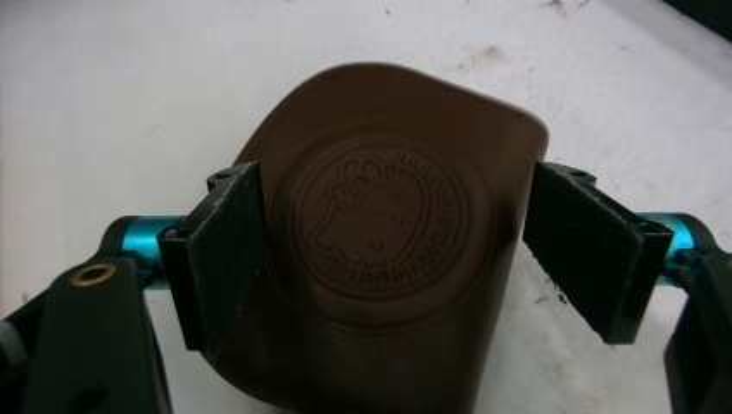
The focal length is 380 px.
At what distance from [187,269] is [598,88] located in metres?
0.169

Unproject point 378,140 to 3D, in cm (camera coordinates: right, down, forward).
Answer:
(0.4, -1.9, 10.8)

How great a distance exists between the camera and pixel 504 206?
10.0cm

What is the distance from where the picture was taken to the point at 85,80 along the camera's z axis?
18.0 cm

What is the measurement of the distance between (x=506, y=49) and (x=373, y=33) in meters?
0.063

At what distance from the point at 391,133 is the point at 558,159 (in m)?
0.072

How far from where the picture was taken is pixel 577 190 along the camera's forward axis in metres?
0.084

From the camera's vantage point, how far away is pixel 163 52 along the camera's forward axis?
187mm

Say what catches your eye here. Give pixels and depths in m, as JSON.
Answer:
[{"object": "brown leather pouch", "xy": [380, 250], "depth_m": 0.099}]

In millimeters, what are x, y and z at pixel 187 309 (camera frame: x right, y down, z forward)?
(-33, 19, 70)

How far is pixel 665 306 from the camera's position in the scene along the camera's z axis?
0.360 ft

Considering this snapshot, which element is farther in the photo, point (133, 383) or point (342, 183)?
point (342, 183)

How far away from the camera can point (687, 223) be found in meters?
0.078

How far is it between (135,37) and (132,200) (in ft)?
0.348

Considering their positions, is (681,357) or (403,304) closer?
(681,357)

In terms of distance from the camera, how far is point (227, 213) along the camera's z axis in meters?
0.081

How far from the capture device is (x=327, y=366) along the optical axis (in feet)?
0.301

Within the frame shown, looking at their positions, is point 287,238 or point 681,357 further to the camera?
point 287,238
